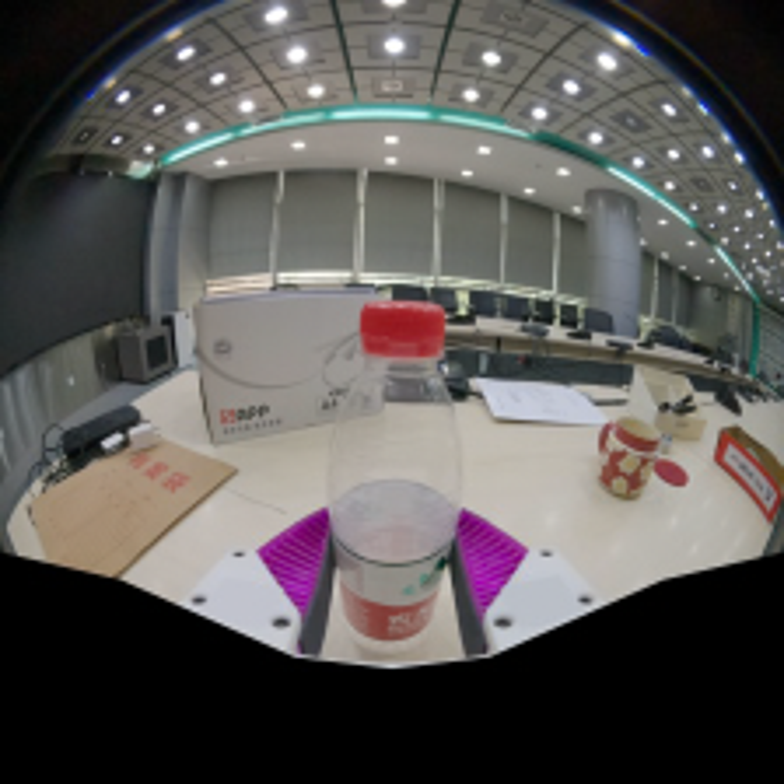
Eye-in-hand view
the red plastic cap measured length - 1.1 inches.
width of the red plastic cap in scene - 0.7 inches.
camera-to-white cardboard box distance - 17.4 inches.
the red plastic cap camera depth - 3.9 inches.
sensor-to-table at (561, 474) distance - 15.0 inches.
